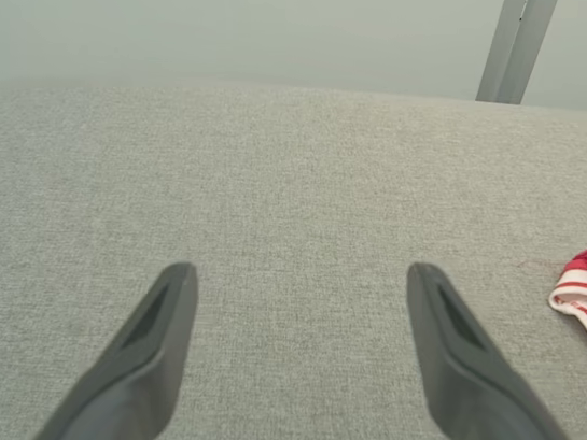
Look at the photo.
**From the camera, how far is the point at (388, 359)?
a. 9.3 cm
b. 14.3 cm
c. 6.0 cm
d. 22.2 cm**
d

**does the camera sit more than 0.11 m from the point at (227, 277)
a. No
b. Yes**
b

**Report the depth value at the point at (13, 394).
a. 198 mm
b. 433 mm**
a

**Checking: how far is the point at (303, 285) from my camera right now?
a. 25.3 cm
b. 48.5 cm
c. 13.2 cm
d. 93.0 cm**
a

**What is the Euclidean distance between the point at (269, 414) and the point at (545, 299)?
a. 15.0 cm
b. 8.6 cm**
a

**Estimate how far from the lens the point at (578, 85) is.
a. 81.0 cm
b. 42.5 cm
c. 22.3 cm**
a

